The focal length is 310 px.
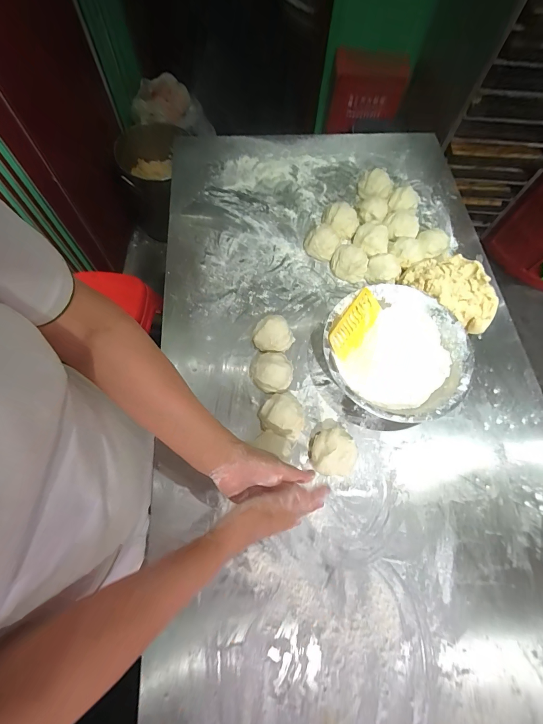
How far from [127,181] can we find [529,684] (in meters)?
2.033

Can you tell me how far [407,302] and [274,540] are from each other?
532 mm

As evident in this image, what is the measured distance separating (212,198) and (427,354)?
68.9 cm

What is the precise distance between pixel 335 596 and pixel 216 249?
0.762 m

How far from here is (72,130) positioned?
1469 mm

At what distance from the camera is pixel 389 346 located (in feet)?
2.388

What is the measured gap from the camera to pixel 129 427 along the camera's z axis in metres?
0.458

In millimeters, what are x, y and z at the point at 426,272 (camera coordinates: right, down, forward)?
(337, -195, 681)

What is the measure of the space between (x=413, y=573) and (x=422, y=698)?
0.162 meters

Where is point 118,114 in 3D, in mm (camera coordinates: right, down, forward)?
(-758, -1232, 1561)

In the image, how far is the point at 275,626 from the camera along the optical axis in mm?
497

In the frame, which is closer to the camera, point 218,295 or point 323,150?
point 218,295

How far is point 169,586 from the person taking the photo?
32.6 centimetres

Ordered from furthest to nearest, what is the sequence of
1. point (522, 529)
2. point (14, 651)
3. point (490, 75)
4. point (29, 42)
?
point (29, 42) > point (490, 75) > point (522, 529) > point (14, 651)

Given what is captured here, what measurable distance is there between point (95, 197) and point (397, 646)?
6.796 feet

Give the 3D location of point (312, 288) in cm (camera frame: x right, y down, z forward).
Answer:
(9.9, -17.6, 75.2)

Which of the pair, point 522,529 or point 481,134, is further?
point 481,134

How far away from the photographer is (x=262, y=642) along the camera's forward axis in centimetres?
49.0

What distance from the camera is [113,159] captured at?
1502 millimetres

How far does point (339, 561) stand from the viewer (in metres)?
0.534

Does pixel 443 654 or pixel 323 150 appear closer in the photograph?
pixel 443 654

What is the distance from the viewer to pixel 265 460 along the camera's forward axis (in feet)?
1.306

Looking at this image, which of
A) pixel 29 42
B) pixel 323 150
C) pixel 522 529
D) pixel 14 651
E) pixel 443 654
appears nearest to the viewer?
pixel 14 651
